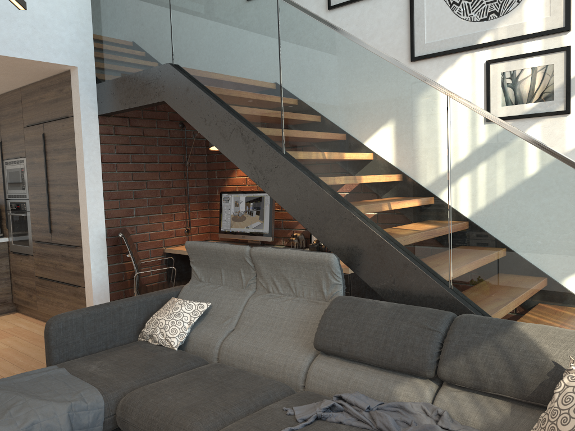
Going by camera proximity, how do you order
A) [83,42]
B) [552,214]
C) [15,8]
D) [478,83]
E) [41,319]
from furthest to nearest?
[41,319], [83,42], [15,8], [478,83], [552,214]

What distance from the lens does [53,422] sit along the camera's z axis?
2124mm

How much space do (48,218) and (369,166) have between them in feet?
11.3

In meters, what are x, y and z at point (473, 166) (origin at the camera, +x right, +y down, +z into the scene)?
(0.86, -0.23, 2.32)

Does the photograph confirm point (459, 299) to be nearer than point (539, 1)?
Yes

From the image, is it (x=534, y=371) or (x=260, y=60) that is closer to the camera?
(x=534, y=371)

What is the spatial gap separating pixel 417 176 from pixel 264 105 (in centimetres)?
114

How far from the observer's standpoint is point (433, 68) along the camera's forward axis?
359 centimetres

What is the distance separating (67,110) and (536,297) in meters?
3.96

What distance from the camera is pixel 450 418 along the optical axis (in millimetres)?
1943

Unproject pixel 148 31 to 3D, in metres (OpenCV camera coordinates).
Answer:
(-1.08, -1.43, 3.86)

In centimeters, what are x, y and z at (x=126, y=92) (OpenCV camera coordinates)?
(-131, -100, 405)

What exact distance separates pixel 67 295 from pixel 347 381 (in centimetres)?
334

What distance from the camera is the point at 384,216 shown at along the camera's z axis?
2641 mm

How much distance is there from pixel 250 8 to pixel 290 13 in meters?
0.34

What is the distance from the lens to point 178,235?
5053mm

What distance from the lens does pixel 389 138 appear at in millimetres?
2586

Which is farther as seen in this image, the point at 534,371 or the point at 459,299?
the point at 459,299

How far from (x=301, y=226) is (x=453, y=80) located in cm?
179

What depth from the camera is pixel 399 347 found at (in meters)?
2.20

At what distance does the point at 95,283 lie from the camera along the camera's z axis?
438cm

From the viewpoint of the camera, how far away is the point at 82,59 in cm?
425

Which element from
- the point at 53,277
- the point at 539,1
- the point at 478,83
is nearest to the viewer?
the point at 539,1
